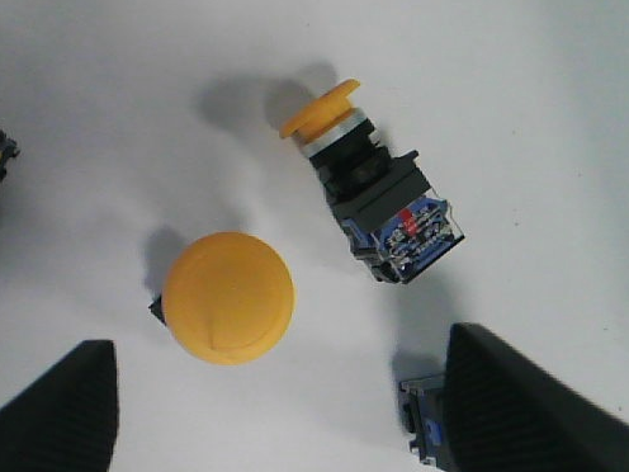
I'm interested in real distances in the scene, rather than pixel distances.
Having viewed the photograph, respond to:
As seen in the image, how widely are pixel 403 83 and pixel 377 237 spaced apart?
0.297 feet

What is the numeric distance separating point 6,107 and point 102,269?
0.253 ft

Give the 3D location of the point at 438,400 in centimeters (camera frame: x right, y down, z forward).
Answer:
(4.6, 6.2, 23.9)

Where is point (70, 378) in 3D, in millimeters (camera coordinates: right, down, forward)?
(-36, 21, 93)

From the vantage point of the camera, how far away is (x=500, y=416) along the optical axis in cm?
9.2

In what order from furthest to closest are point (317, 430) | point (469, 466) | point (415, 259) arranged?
point (317, 430) → point (415, 259) → point (469, 466)

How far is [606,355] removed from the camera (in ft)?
1.02

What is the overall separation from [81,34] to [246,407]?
173 millimetres

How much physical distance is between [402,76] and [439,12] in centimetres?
3.9

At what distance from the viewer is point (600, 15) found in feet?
1.07

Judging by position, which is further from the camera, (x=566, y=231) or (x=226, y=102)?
(x=566, y=231)

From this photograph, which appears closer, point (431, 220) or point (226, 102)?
point (431, 220)

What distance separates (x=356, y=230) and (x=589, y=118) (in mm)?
149

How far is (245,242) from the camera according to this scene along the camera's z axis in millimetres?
190

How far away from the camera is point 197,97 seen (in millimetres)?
269

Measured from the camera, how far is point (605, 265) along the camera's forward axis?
1.030 feet

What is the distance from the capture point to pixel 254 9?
0.915 ft

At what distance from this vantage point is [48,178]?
0.25 meters

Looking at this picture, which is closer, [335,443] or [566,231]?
[335,443]

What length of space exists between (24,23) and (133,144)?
6.7 cm

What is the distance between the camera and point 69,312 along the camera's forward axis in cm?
25.2

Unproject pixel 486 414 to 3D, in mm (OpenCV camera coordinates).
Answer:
(26, 27, 96)

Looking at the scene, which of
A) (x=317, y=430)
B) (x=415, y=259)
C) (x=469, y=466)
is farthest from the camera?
(x=317, y=430)
